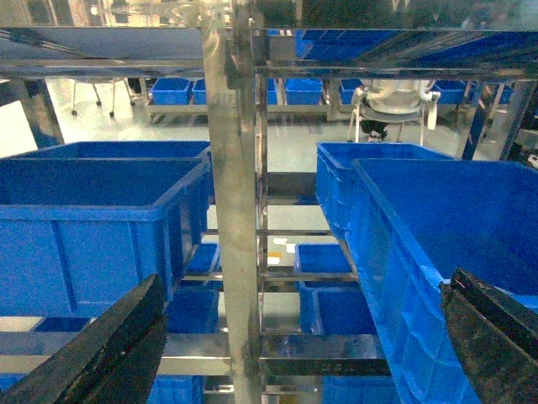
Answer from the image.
[request] Please estimate how far the blue crate near (400,246) lies ahead of the gripper tips along its pointing axis.
[reply] 23.6 cm
[request] Please estimate how far the blue tray near (88,226) lies ahead of the gripper tips along its pointing axis.
[reply] 29.0 cm
[request] With respect to the gripper, is the blue crate near (400,246) located on the left or on the right?
[reply] right
[request] How far do I need to slide sideways to line up with the blue tray near (88,226)?
[reply] left 24.7 cm
